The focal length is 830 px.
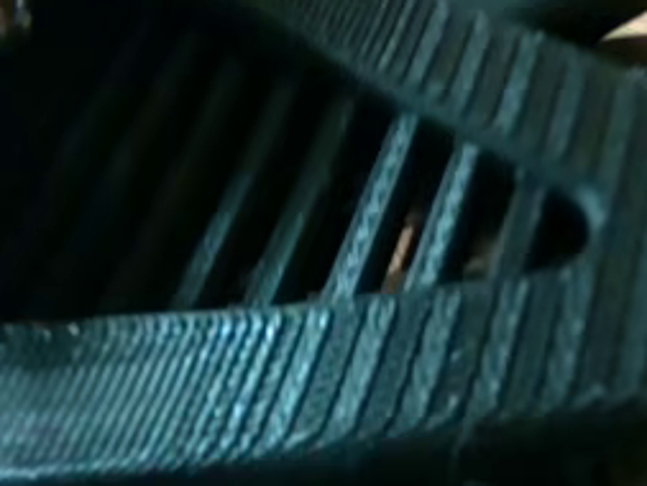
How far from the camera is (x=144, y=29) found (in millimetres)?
67

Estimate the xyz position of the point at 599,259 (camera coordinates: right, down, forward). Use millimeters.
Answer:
(16, 1, 47)

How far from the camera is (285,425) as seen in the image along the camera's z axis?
0.047 meters

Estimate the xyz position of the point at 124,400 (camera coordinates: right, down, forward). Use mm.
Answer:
(-11, 9, 50)

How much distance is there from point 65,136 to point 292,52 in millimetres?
18

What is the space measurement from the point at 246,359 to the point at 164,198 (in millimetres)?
17

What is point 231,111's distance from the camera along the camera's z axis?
0.206ft

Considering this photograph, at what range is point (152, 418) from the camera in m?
0.049

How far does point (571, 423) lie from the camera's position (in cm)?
4.3

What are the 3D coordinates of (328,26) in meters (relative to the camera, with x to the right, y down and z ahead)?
(0.001, -0.015, 0.058)

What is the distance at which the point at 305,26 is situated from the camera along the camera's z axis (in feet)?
0.191

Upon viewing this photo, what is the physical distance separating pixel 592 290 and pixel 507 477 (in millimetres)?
11

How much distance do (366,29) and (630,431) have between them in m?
0.032

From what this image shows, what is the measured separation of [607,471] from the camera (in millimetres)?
45

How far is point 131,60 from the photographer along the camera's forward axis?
66 millimetres

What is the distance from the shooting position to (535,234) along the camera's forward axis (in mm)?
50
